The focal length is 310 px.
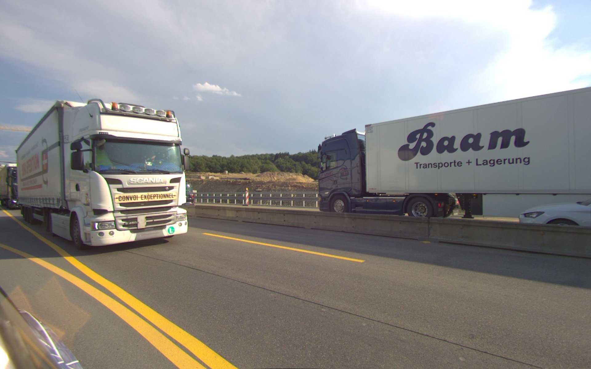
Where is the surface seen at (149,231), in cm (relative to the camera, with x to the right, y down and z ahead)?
(-370, 121, 802)

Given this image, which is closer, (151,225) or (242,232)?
(151,225)

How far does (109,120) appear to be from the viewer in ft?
24.8

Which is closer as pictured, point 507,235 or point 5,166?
point 507,235

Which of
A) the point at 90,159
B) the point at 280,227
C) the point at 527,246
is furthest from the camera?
the point at 280,227

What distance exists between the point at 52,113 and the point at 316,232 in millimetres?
8938

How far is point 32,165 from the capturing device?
41.4 feet

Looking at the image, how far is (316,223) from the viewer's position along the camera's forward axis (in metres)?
10.3

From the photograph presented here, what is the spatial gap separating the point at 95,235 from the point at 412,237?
308 inches

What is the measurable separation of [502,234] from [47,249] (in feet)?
36.0

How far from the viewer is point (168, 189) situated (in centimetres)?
846

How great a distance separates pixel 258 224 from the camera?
12.3 meters

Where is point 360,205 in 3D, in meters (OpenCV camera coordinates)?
(3.07, 0.96, 13.55)

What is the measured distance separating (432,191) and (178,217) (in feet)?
29.0

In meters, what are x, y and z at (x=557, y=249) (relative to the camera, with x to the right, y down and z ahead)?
(5.21, 1.26, 6.00)

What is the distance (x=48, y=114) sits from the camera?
383 inches

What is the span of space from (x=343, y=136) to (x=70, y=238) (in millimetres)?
11123

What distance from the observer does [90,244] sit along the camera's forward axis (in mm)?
7381

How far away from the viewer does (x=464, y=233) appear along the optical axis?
23.7 ft

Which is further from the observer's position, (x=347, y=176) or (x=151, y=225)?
(x=347, y=176)

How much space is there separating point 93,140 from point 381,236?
7.79 metres

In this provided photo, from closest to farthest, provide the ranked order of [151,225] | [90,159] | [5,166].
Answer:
1. [90,159]
2. [151,225]
3. [5,166]

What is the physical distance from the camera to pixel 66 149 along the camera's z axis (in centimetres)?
864
